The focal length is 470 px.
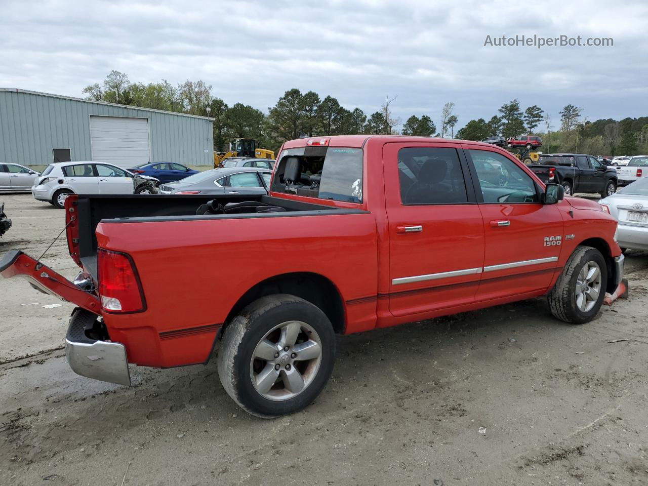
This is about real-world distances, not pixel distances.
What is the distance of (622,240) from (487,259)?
4936 mm

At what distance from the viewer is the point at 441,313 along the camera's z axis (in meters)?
3.93

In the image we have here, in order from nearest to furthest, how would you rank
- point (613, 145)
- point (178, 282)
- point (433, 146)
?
point (178, 282) → point (433, 146) → point (613, 145)

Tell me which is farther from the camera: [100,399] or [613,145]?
[613,145]

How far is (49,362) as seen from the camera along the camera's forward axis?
401cm

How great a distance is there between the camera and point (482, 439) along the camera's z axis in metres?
2.97

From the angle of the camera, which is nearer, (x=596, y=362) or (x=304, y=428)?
(x=304, y=428)

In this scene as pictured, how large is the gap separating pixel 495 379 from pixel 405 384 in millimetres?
731

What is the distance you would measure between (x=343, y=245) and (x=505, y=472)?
1.66 metres

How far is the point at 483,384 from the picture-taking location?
12.1 feet

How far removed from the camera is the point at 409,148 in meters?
3.77

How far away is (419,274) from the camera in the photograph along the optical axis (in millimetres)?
3631

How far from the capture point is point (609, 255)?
5.13 meters

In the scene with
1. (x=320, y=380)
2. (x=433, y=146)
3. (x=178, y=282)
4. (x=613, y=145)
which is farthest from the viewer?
(x=613, y=145)

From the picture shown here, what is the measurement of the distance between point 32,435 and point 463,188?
3587 millimetres

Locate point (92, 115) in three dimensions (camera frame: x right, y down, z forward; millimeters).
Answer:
(-14170, -7837, 28984)

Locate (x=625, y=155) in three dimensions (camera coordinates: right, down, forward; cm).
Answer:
(3209, -929, 5031)

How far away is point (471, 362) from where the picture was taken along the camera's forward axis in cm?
410

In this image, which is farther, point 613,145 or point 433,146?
point 613,145

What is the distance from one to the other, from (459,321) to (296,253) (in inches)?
108

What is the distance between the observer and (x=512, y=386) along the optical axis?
3.66 meters

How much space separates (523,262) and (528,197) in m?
0.62

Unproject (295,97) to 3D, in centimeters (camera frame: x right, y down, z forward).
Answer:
(-365, -1858, 6034)
